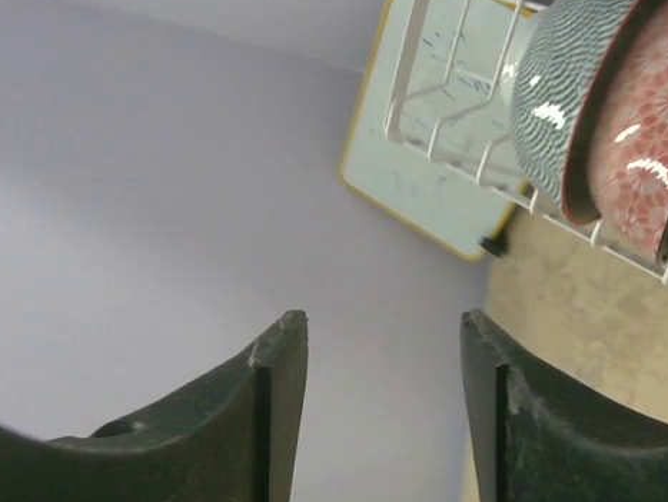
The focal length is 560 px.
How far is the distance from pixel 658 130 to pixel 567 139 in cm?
3.5

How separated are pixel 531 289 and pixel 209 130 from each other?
437 mm

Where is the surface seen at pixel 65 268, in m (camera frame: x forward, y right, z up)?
(0.692, -0.316, -0.021)

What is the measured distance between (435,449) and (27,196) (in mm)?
584

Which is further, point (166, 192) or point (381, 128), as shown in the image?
point (166, 192)

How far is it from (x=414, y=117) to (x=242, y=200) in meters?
0.24

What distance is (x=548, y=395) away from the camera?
0.277 ft

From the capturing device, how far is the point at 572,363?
468 mm

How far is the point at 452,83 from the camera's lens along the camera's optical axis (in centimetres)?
56.9

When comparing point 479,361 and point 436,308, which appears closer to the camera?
point 479,361

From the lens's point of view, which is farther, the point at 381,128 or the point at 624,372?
the point at 381,128

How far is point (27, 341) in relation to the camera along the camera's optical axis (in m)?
0.68

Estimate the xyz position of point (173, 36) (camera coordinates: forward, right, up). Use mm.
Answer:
(732, -201, 270)

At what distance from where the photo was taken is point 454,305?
2.382 feet

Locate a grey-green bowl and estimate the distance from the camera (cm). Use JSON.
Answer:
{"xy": [592, 62], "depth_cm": 19.1}

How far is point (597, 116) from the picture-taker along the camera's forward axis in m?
0.20

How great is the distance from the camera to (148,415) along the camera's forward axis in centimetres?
8.4

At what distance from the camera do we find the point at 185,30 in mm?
733
